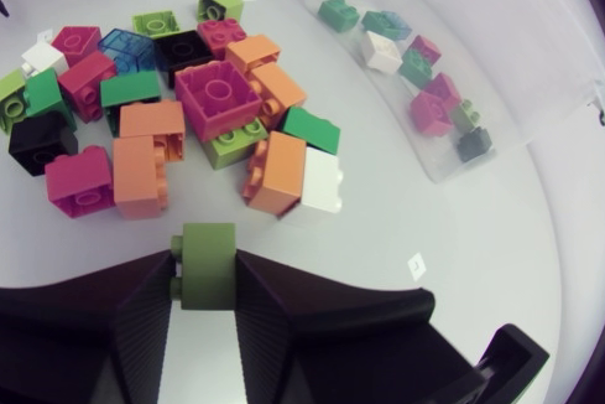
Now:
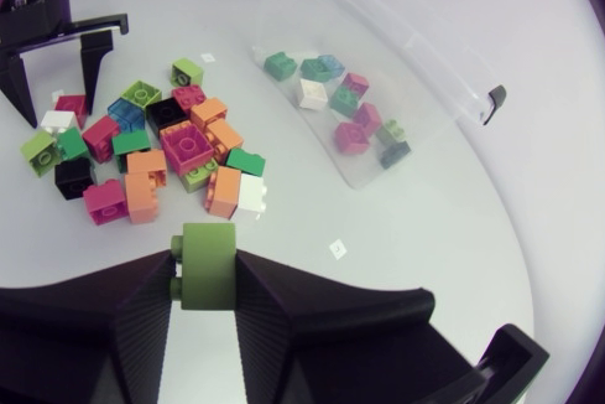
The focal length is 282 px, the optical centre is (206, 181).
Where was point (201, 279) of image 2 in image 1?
moved
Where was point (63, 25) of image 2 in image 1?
out of view
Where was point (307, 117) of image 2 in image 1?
[376, 80]
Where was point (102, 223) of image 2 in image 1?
[78, 216]
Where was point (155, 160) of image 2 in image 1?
[166, 117]
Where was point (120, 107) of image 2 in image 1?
[118, 40]
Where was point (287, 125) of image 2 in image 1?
[354, 88]
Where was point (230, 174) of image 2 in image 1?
[289, 146]
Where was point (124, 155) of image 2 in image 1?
[117, 108]
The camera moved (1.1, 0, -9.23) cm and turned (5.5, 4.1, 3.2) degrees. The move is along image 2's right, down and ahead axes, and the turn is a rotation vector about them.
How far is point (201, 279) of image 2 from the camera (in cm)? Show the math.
Match in image 1: it moved, so can't triangulate
Depth by eye ≈ 9.2 cm
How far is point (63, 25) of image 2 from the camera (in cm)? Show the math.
Match in image 1: out of view, so can't triangulate
Depth by eye ≈ 20.5 cm
